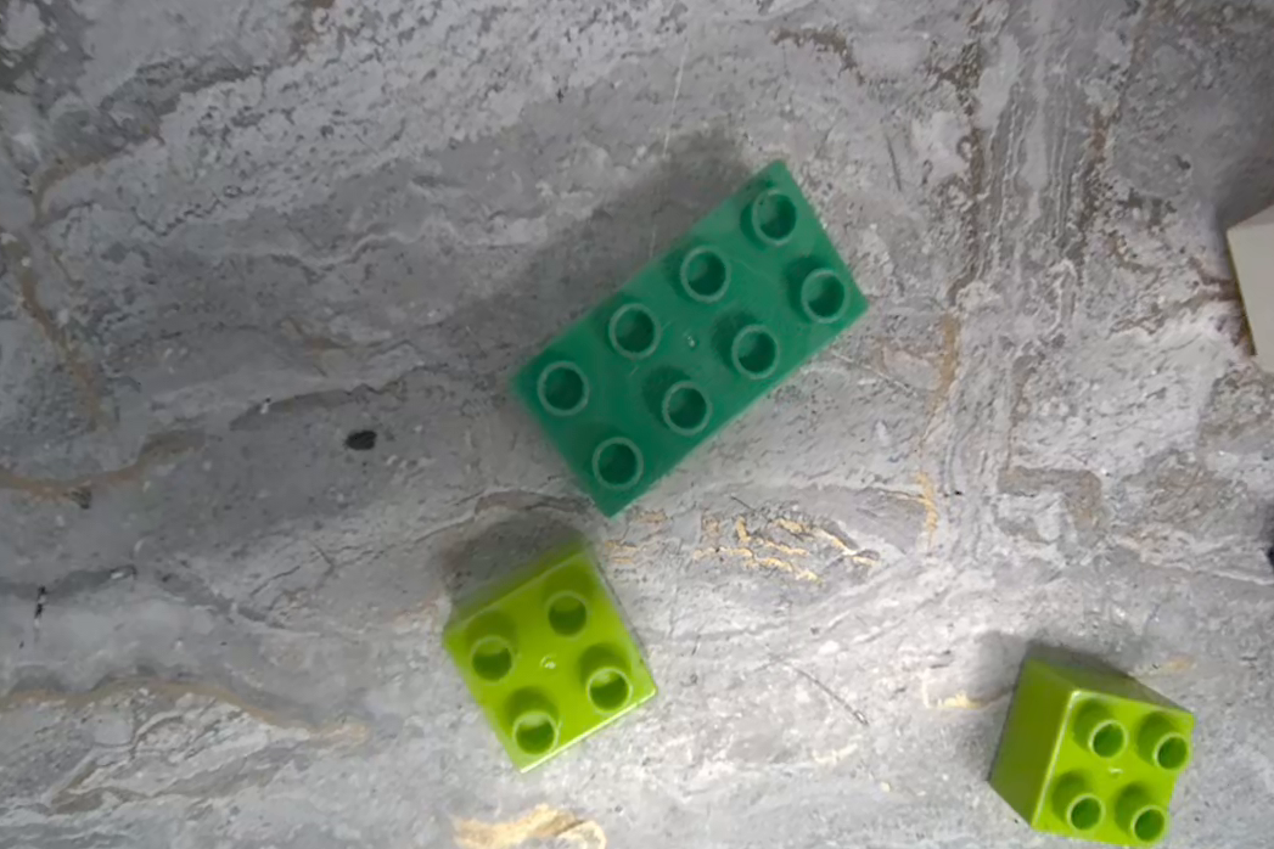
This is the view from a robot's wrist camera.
<question>From this camera angle, which side of the dark-green rectangular plastic brick seen at (719,319) should you avoid searching to find the lime brick seen at (1093,738): left or right?</question>
<answer>Left</answer>
<question>When the dark-green rectangular plastic brick seen at (719,319) is spotted after the lime brick seen at (1093,738) during a straight side-to-side glance across the photo, toward which side, right or left, is the glance moving?</question>
<answer>Left</answer>
